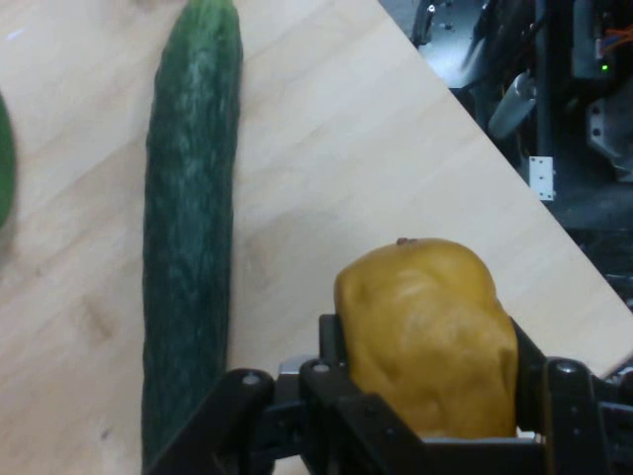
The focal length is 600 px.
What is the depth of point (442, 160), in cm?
28.4
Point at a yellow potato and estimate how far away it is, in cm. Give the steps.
Pixel: (426, 337)
Endpoints: (344, 338), (516, 338)
Apparent size = 516 − 344 = 172 px
Real size ≈ 4.4 cm
Depth = focal length × real size ÷ apparent size = 600 × 4.4 ÷ 172 = 15.3 cm
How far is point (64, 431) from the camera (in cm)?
27.2
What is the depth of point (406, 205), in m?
0.28
